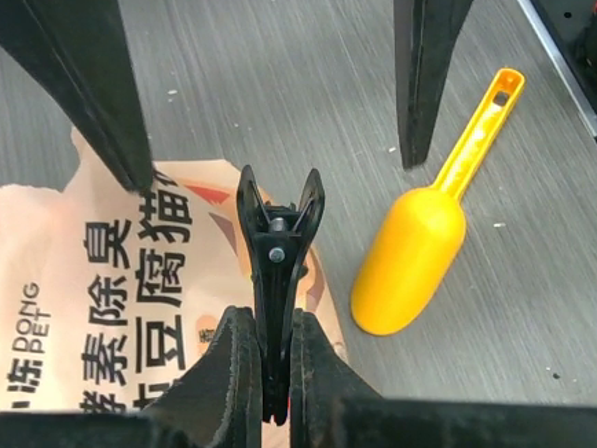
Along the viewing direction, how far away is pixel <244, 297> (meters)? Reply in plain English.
Close to 0.282m.

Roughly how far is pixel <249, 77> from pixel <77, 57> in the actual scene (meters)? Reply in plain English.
Just about 0.381m.

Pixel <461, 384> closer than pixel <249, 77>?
yes

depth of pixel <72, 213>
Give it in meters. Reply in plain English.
It's roughly 0.252m from the lens.

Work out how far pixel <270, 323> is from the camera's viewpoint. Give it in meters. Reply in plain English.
Its depth is about 0.134m.

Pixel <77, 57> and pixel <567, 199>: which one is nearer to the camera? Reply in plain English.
I'd say pixel <77, 57>.

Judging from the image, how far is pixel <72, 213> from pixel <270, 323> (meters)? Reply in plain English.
Around 0.158m.

